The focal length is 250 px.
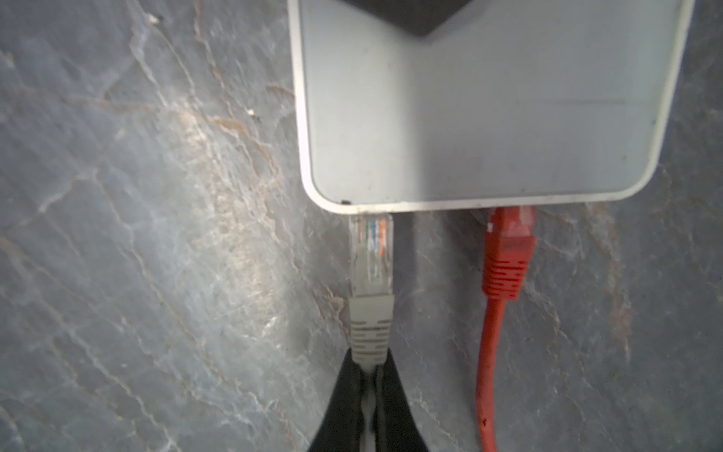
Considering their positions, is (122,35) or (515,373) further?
(515,373)

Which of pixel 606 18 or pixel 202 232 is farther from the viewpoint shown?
pixel 202 232

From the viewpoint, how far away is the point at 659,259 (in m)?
0.111

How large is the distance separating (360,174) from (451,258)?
0.054m

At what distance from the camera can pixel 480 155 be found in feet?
0.227

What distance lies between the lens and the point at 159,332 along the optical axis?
3.73 inches

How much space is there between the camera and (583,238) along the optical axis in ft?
0.342

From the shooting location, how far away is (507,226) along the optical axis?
84 millimetres

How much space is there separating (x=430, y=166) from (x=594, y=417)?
15.9 cm

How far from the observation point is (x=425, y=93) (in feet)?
0.210

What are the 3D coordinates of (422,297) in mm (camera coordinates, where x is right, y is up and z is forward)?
(23, -30, 103)

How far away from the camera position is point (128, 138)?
79 millimetres

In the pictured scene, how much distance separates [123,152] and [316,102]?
0.220ft

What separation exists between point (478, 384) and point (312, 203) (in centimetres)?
9.6

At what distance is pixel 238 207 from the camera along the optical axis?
8.7cm

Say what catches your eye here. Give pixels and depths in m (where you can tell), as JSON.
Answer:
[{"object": "red plug", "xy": [508, 251], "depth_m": 0.085}, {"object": "switch", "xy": [488, 117], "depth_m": 0.067}, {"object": "grey plug", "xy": [371, 254]}]

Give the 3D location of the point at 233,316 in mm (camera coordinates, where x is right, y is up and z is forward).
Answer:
(-50, -35, 96)

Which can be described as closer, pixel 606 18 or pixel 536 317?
pixel 606 18
